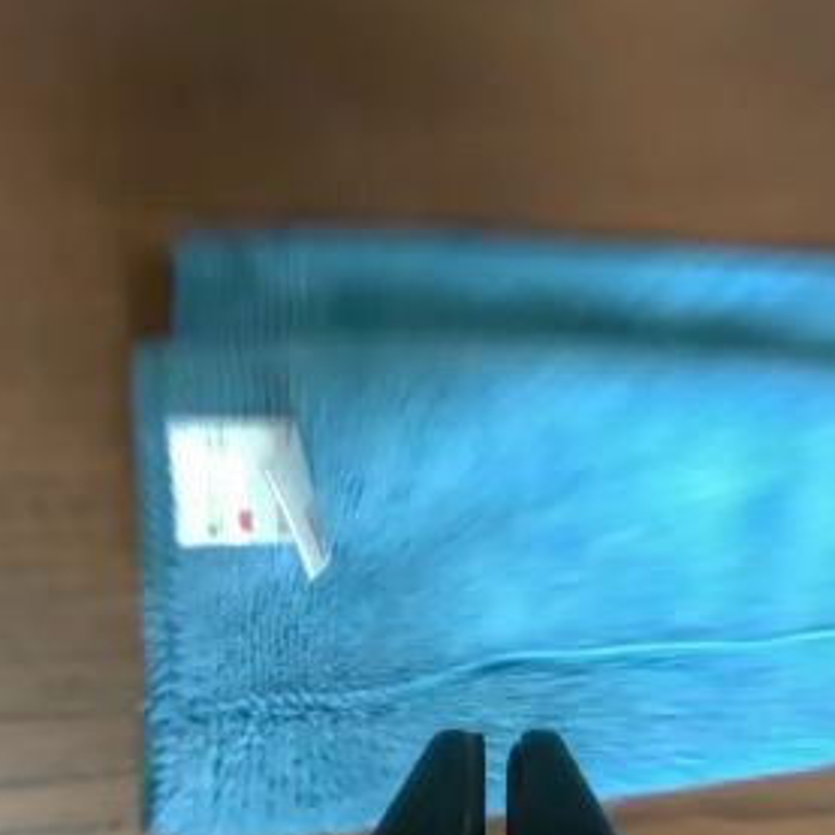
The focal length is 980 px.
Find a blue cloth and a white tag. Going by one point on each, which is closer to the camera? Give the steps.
Blue cloth: pixel (806, 510), depth: about 25.5 cm
White tag: pixel (245, 489), depth: about 20.3 cm
Comparison: 20.3 < 25.5
Closer: white tag
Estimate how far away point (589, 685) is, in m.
0.231
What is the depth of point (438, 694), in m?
0.218
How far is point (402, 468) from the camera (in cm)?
21.6
